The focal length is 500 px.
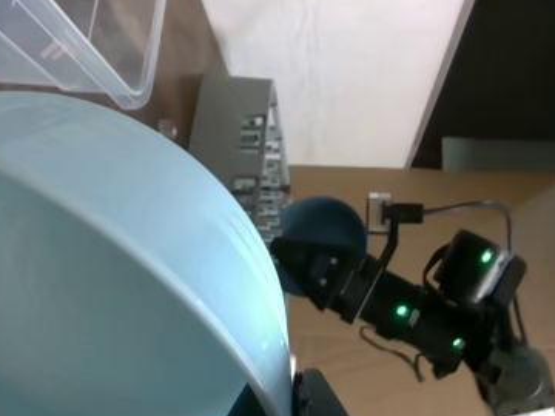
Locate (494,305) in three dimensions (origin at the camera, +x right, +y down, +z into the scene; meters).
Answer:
(0.202, 0.091, 0.463)

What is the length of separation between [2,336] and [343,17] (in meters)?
0.669

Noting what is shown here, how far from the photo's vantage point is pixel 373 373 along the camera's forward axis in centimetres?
111.9

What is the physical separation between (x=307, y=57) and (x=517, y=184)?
67.8 cm

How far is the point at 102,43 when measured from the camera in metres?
0.245

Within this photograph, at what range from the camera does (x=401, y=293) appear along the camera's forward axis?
1.538 ft

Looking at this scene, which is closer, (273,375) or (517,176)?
(273,375)

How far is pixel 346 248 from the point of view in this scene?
45.6cm

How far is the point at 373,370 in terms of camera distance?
44.16 inches

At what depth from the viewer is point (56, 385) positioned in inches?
5.83

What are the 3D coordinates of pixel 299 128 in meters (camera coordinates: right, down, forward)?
(0.047, -0.167, 1.062)

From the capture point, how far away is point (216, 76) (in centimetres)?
71.0

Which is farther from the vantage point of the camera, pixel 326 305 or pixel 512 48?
pixel 512 48

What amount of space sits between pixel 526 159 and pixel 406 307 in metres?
0.860

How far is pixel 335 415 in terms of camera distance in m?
0.071

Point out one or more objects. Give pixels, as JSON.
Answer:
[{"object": "bowl", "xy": [48, 278]}]

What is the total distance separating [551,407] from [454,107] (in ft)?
2.219

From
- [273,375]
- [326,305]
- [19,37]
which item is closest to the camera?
[273,375]
